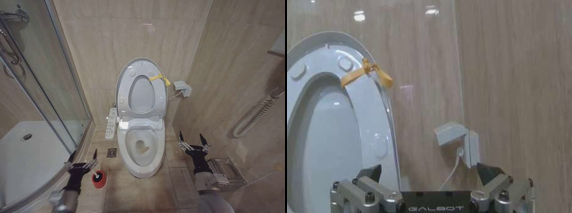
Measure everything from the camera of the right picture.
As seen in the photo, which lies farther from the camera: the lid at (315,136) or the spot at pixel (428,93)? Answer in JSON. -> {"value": "spot at pixel (428,93)"}
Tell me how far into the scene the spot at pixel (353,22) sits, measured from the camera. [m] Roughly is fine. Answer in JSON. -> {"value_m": 0.84}
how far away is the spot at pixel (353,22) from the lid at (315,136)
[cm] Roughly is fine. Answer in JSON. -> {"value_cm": 45}
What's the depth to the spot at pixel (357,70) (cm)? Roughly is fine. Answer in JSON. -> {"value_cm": 54}
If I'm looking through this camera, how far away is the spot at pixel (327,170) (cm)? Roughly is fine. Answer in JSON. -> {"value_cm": 53}
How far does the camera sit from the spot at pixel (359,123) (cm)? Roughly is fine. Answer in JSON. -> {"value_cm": 51}
